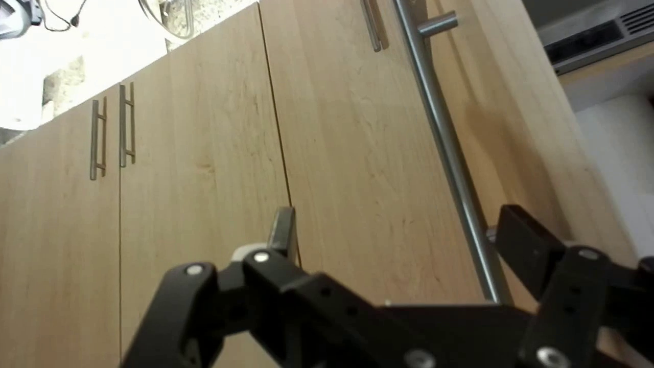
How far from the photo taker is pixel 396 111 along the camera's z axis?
0.575 metres

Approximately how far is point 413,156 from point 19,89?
5.153 ft

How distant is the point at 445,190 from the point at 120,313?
0.632 meters

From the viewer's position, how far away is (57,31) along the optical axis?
1327 mm

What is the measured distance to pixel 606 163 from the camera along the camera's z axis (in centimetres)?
52.1

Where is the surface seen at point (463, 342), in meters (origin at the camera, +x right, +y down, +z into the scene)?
(0.030, 0.035, 0.084)

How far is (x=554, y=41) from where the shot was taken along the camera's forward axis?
0.505 meters

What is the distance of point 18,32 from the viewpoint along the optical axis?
3.301 ft

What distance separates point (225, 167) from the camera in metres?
0.693

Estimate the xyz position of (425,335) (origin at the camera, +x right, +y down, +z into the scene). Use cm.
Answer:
(2.2, 3.4, 8.5)

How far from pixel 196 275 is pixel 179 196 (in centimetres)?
67.0

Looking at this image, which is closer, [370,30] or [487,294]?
[487,294]

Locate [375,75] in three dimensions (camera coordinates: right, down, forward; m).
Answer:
(0.075, -0.176, 0.607)

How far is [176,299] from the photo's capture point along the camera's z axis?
94 mm

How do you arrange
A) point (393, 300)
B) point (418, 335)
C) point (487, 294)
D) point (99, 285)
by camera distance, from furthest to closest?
point (99, 285)
point (393, 300)
point (487, 294)
point (418, 335)

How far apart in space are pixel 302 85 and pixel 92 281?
22.98 inches

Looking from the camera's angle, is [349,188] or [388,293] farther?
[349,188]

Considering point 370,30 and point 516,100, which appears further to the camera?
point 370,30

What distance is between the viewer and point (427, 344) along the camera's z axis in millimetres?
72

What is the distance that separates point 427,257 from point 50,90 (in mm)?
1605

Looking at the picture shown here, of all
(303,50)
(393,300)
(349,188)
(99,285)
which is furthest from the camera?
(99,285)

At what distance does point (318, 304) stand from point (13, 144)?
1.300 metres

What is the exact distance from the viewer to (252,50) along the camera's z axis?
0.738 meters
